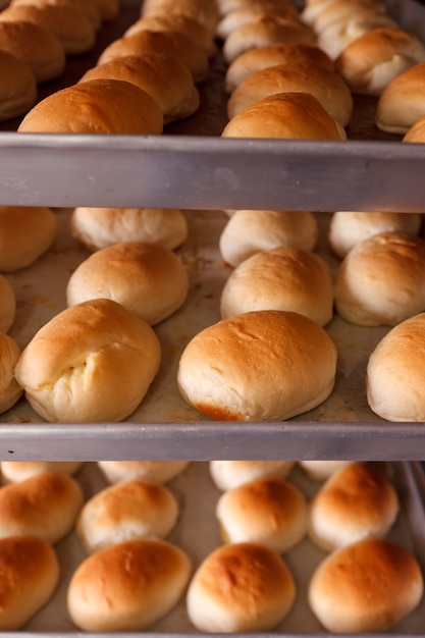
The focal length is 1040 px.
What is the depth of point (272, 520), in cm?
78.2
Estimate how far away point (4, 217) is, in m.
0.773
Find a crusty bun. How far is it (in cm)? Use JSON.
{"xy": [267, 373], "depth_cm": 62.1}
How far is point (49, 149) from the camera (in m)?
0.515
